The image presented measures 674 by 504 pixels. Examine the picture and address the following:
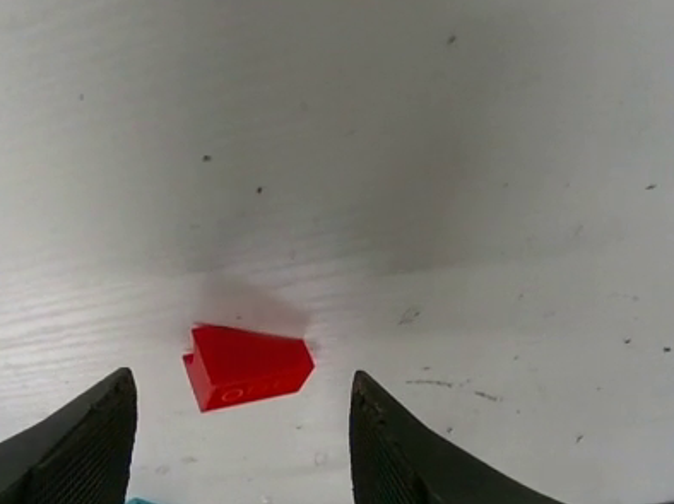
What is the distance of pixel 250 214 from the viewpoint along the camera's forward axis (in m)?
0.155

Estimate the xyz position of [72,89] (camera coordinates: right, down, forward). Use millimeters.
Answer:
(-51, -31, 126)

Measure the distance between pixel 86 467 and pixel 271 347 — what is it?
3.61 inches

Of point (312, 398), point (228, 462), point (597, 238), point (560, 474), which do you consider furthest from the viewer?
point (560, 474)

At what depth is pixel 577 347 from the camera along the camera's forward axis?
0.680 ft

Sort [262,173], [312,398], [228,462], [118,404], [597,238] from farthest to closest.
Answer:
[228,462], [312,398], [597,238], [262,173], [118,404]

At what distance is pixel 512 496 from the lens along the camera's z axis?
0.266ft

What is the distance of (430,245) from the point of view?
6.59 inches

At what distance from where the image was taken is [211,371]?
0.585 feet

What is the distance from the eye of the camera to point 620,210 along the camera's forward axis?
0.534ft

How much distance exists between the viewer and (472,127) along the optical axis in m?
0.141

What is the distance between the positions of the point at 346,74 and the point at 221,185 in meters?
0.037

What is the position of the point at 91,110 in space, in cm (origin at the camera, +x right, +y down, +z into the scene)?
(-4.8, -2.8, 13.0)

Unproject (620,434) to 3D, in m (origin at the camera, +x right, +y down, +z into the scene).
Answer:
(0.106, 0.069, 0.256)

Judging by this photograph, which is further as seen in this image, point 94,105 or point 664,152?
point 664,152

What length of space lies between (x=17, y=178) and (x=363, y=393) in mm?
87

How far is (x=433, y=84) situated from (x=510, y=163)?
2.8 centimetres

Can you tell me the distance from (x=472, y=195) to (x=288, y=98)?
4.9cm

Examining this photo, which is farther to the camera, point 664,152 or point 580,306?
point 580,306

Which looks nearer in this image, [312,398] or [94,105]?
[94,105]

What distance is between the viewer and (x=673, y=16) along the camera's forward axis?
126 mm

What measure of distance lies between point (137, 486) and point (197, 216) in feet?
0.549

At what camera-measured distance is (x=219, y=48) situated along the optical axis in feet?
0.403
